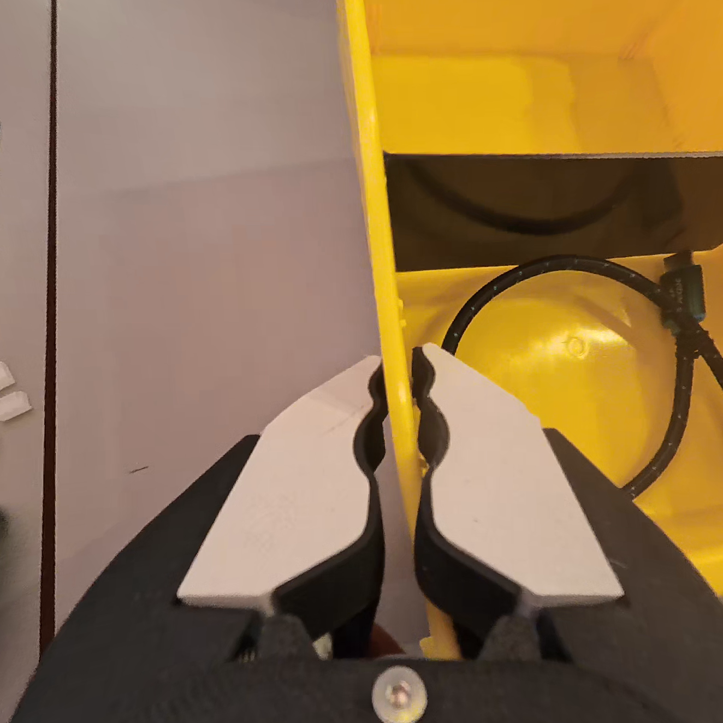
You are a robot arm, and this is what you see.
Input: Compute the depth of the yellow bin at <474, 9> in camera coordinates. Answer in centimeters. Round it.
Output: The yellow bin at <474, 9> sits about 22 centimeters away.
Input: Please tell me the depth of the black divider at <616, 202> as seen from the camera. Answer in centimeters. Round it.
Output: I'd say 17 centimeters.
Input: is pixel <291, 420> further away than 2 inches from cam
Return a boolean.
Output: True
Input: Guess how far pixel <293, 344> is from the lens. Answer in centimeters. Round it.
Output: Looks like 25 centimeters.
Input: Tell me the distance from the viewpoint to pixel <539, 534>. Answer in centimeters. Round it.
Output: Roughly 7 centimeters.
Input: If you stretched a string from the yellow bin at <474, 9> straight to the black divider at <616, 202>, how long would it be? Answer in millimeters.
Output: 130 millimeters or so.
